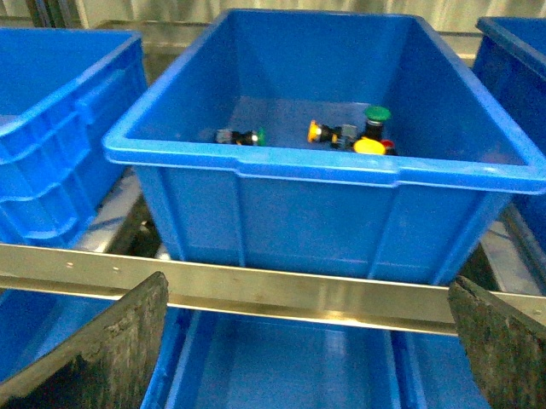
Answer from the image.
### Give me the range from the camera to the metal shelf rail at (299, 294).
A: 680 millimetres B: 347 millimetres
B

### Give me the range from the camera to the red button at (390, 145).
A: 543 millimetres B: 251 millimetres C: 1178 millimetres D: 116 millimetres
A

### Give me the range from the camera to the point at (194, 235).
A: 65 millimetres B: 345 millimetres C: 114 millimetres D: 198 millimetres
B

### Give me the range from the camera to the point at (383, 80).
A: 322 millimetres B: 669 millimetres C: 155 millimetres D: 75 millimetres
B

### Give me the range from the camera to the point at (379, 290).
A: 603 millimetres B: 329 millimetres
B

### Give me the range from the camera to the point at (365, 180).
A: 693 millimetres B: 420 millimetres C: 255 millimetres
C

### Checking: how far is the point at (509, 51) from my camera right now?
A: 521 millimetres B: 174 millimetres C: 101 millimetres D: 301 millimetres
A

